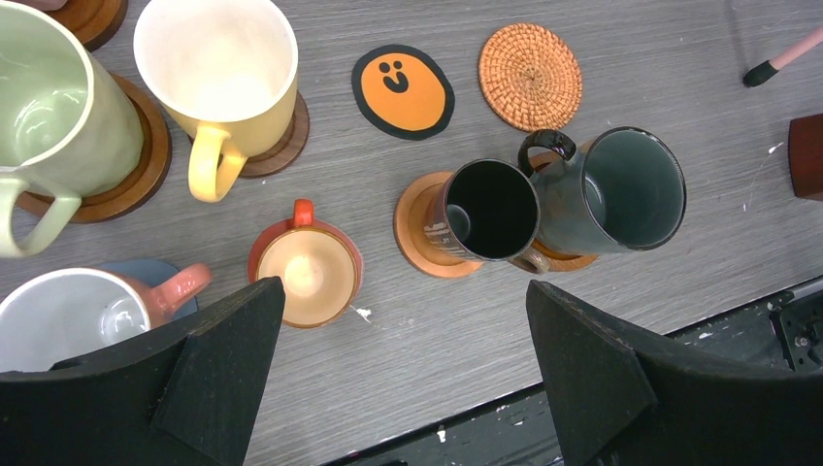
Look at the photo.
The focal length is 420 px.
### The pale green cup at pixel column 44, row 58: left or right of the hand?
Left.

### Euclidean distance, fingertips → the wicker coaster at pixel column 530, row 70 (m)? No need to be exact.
0.32 metres, roughly.

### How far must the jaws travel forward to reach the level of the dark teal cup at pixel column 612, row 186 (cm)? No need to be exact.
Estimated 18 centimetres.

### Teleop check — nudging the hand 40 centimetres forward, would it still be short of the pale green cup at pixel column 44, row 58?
no

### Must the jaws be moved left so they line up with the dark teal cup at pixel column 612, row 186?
no

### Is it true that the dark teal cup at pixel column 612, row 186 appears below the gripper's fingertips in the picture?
No.

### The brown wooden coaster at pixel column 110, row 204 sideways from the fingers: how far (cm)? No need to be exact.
Roughly 20 centimetres to the left for the brown wooden coaster at pixel column 110, row 204.

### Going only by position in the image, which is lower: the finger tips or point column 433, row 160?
The finger tips are lower in the image.

